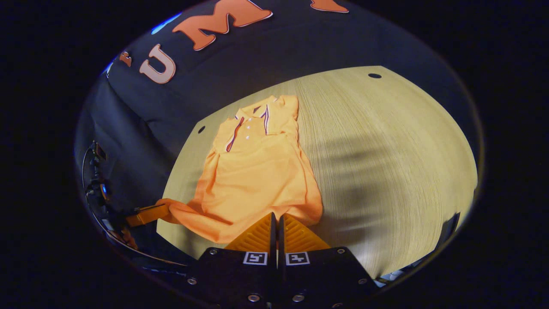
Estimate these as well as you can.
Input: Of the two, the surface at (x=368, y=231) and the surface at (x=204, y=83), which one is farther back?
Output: surface at (x=204, y=83)
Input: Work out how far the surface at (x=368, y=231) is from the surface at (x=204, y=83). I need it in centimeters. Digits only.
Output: 81.1
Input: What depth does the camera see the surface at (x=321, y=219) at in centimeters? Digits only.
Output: 17.5
